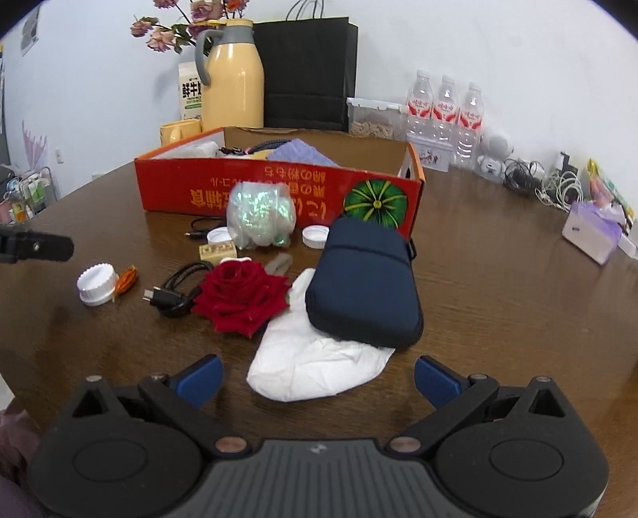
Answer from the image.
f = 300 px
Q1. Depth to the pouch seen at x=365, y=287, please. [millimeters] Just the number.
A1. 180

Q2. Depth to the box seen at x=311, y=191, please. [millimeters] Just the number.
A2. 266

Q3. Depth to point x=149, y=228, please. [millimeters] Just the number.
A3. 290

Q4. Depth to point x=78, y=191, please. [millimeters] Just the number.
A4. 419

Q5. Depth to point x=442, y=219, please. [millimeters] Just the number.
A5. 354

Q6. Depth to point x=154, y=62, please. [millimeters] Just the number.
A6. 671

